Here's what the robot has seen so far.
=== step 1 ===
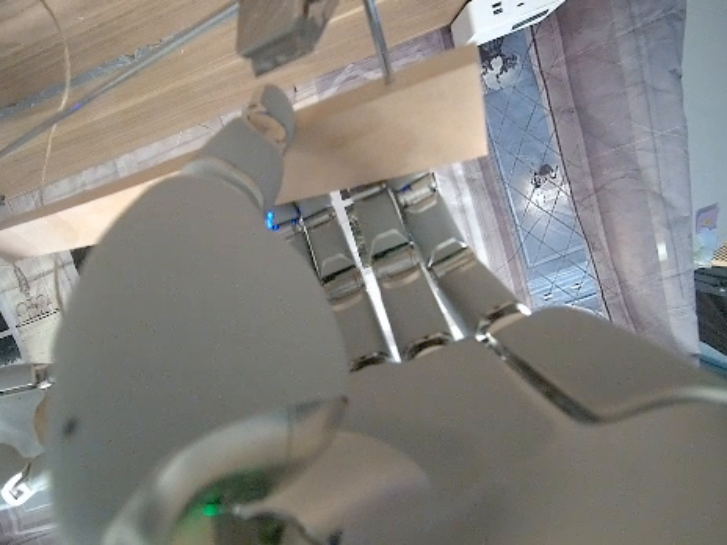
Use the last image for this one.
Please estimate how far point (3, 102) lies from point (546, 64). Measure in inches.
30.9

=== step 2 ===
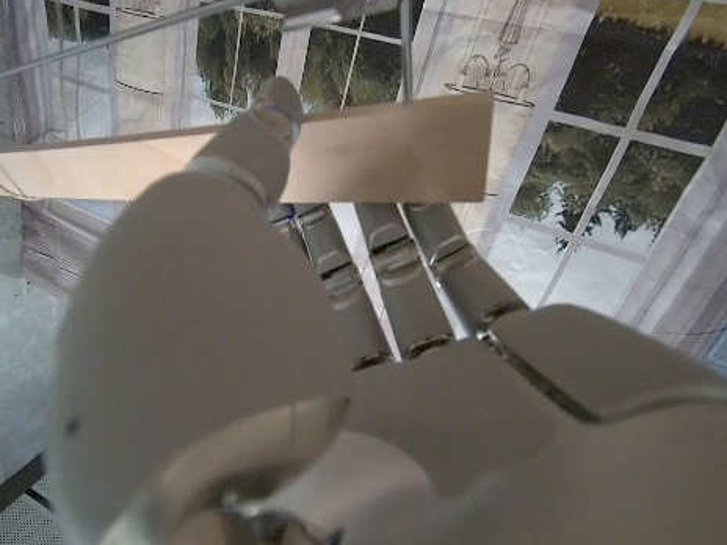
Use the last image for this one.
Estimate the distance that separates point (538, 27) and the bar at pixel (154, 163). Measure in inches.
19.2

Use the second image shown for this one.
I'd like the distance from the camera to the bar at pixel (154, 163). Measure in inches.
6.3

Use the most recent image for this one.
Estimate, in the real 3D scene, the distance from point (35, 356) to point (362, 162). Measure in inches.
53.6

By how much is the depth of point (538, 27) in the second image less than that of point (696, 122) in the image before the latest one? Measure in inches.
37.9

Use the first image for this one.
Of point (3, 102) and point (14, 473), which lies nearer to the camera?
point (14, 473)

